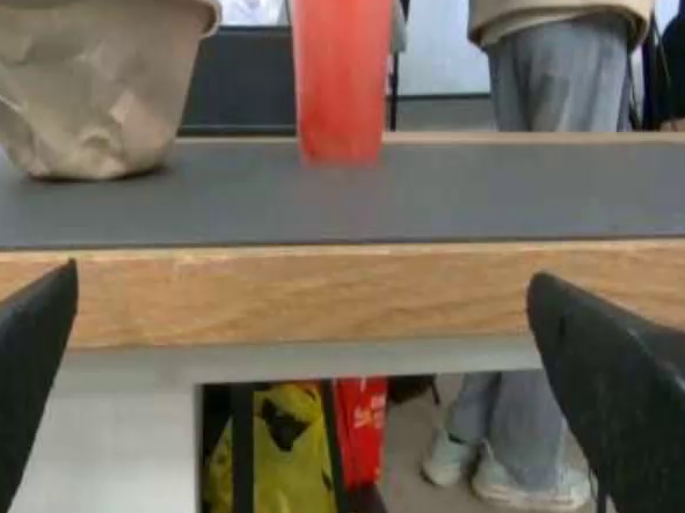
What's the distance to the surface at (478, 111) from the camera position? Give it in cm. 273 centimetres
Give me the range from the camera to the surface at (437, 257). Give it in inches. 7 inches
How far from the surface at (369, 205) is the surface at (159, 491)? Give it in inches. 30 inches
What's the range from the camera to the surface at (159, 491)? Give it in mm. 881 millimetres
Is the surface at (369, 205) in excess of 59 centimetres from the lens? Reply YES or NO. NO
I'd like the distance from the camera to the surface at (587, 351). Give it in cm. 11 centimetres
